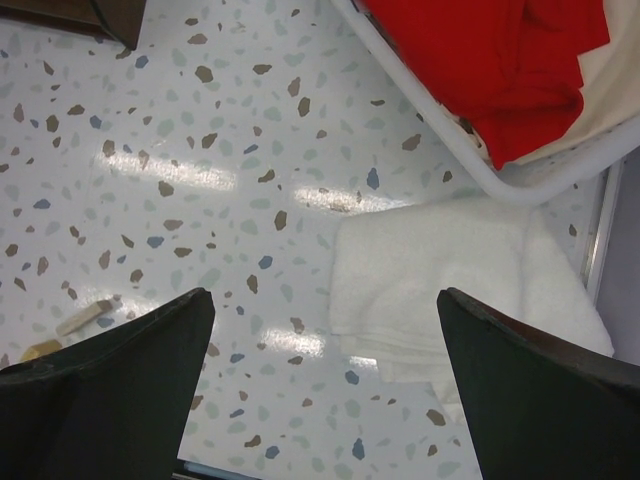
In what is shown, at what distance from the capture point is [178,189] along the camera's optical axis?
413mm

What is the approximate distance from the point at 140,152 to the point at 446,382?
1.285ft

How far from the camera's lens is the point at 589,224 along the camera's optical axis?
390 millimetres

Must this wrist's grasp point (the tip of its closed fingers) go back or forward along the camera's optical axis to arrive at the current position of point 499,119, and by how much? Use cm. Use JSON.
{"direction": "forward", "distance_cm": 13.2}

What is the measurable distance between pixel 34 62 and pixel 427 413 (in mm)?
561

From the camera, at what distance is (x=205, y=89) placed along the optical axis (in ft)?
1.351

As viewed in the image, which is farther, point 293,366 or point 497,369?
point 293,366

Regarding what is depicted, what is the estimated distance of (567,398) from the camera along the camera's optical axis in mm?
69

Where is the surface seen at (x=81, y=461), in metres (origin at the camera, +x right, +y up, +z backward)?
(-0.046, -0.040, -0.072)

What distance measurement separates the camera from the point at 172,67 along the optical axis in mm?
415

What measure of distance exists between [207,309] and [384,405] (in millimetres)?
307

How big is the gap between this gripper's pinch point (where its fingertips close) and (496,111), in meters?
0.206

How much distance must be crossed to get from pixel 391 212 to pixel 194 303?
0.278 m

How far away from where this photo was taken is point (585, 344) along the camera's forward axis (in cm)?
36.8

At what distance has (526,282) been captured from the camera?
0.363 m

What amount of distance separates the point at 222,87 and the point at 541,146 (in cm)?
30.9

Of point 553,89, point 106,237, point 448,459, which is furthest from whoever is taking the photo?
point 106,237

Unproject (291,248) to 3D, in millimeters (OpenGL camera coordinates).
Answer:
(-37, -2, -404)

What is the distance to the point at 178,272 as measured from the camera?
0.413 metres

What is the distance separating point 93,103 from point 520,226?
0.454m

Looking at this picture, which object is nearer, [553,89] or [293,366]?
[553,89]

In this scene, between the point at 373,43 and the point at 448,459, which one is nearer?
the point at 373,43

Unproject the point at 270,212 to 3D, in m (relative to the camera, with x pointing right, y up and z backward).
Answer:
(-0.059, 0.035, -0.406)

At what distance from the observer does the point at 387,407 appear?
39.7cm

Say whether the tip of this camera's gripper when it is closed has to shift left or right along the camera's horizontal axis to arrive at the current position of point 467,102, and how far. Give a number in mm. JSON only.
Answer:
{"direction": "right", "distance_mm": 98}

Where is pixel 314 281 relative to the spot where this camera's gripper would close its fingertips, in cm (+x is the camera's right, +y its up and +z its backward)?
(-1.2, -1.8, -25.3)

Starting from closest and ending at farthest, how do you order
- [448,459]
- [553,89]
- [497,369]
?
[497,369]
[553,89]
[448,459]
